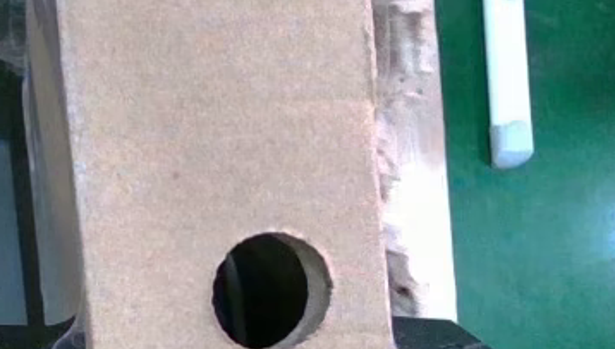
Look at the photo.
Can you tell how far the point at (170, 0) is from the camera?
0.118 meters
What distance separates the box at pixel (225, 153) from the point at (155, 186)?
0.012 meters
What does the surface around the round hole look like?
It is plain tan-brown with a fine, grainy speckle.
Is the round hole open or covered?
Open
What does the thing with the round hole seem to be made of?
Brown cardboard
